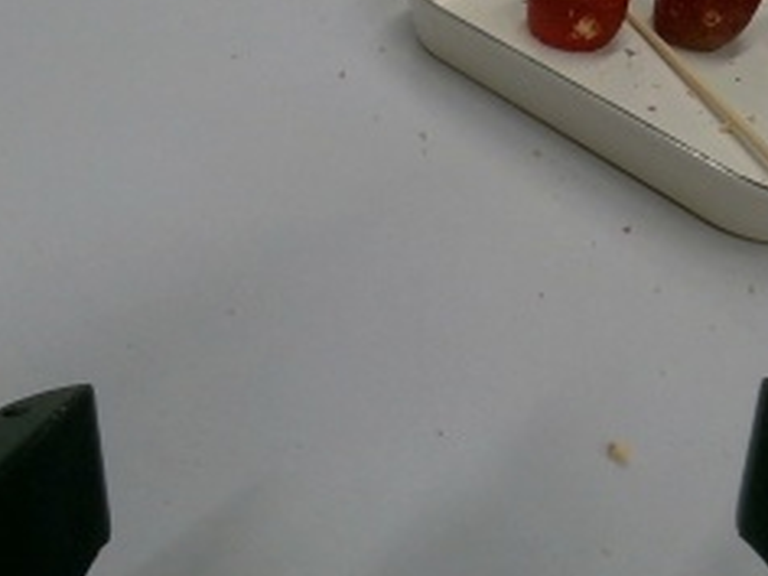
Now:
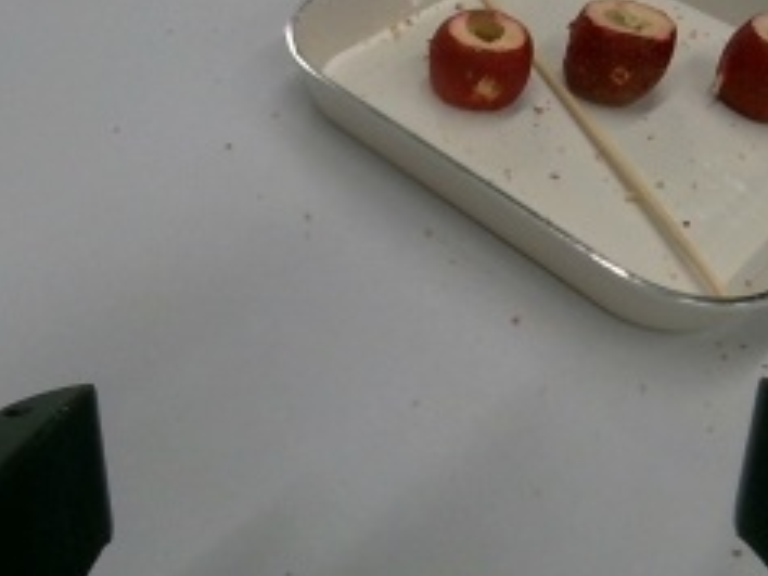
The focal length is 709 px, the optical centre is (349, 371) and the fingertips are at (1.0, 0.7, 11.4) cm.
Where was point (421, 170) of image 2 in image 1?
[532, 94]
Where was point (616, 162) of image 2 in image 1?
[708, 98]
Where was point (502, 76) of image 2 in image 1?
[602, 15]
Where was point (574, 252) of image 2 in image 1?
[685, 156]
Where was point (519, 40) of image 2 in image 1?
out of view
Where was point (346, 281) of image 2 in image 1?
[464, 191]
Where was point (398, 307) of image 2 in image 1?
[515, 214]
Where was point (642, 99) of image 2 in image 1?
[728, 45]
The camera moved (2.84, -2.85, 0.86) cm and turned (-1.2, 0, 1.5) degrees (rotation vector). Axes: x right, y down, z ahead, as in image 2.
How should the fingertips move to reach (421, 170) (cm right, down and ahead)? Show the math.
Match in image 1: (532, 94)
Lens distortion: small
Corrected for the turn = (532, 94) rotated by (1.2, 0, -1.5) degrees = (526, 72)
Disparity in x = 526 − 421 = 105 px
Pixels from centre = 526 − 349 = 177 px
Depth = (focal length × move right − pixels from centre × move ahead) / disparity = (709 × 2.84 − 177 × 0.86) / 105 = (2013.56 − 152.22) / 105 = 1861.34 / 105 = 17.7 cm
Right of the camera = (x − centre x) × depth / focal length = (421 − 349) × 17.7 / 709 = 1.8 cm
Down from the camera = (y − centre y) × depth / focal length = (170 − 371) × 17.7 / 709 = -5.0 cm
From the fingertips = (right, down, depth) − fingertips = (1.8, -5.0, 17.7) − (1.0, 0.7, 11.4) = (0.8, -5.7, 6.3) cm
Between the fingers? no
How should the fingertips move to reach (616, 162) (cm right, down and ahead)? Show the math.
Match in image 1: (708, 98)
Lens distortion: small
Corrected for the turn = (708, 98) rotated by (1.2, 0, -1.5) degrees = (704, 71)
Disparity in y = 71 − 162 = -91 px
Pixels from centre = 71 − 371 = -300 px
Depth = (focal length × move down − pixels from centre × move ahead) / disparity = (709 × (-2.85) − (-300) × 0.86) / (-91) = (-2020.65 − (-258)) / (-91) = -1762.65 / (-91) = 19.4 cm
Right of the camera = (x − centre x) × depth / focal length = (616 − 349) × 19.4 / 709 = 7.3 cm
Down from the camera = (y − centre y) × depth / focal length = (162 − 371) × 19.4 / 709 = -5.7 cm
From the fingertips = (right, down, depth) − fingertips = (7.3, -5.7, 19.4) − (1.0, 0.7, 11.4) = (6.3, -6.4, 8.0) cm
Between the fingers? no
